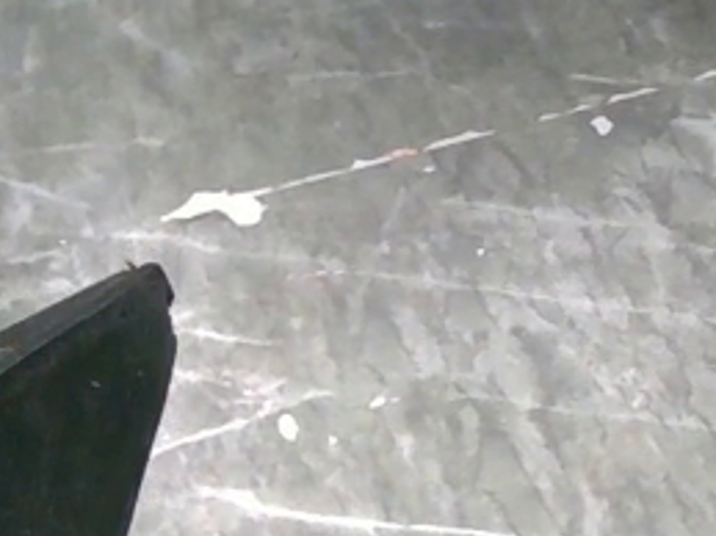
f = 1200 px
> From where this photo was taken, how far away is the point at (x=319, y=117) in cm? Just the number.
43.1
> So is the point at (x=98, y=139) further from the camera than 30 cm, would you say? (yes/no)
yes
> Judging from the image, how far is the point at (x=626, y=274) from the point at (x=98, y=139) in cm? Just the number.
19.8
